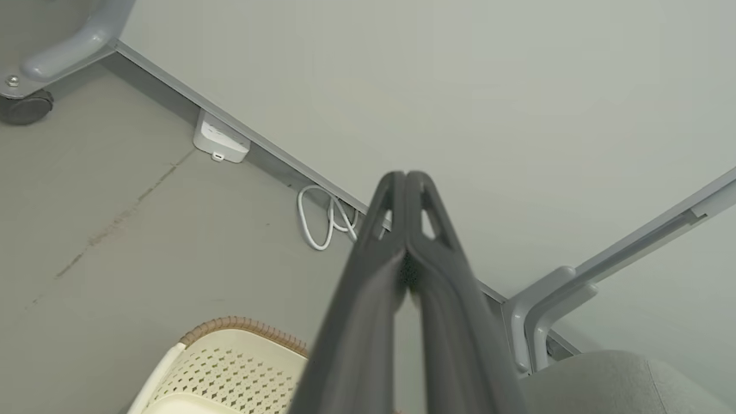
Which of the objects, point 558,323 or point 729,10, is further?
point 558,323

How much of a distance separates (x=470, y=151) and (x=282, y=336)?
1.442ft

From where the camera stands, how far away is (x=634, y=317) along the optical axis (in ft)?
3.092

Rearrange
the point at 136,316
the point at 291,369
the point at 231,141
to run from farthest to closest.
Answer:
the point at 231,141, the point at 136,316, the point at 291,369

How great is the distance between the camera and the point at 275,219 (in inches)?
31.25

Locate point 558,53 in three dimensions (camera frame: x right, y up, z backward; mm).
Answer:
(294, 236, -596)

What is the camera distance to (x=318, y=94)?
705 millimetres

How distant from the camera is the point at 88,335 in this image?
52.3 cm

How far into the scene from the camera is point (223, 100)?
2.438 ft

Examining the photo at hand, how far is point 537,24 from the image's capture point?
22.63 inches

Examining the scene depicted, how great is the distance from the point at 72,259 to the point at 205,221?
0.607ft

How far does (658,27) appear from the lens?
54.6 cm

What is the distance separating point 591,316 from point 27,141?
1.105 m

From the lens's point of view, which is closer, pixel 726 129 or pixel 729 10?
pixel 729 10

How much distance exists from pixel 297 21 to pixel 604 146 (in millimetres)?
556

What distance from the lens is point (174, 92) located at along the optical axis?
822 mm

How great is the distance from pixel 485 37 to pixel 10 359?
27.19 inches

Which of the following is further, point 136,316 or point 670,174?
point 670,174

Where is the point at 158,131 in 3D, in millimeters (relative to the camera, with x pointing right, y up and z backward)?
(-357, 131, -749)

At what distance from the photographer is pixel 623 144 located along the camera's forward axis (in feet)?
2.215

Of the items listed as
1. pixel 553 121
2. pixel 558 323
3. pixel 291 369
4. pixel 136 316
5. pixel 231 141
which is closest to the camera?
pixel 291 369

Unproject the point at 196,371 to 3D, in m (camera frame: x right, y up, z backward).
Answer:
(-0.187, -0.180, -0.506)

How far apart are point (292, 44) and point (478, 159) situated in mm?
373
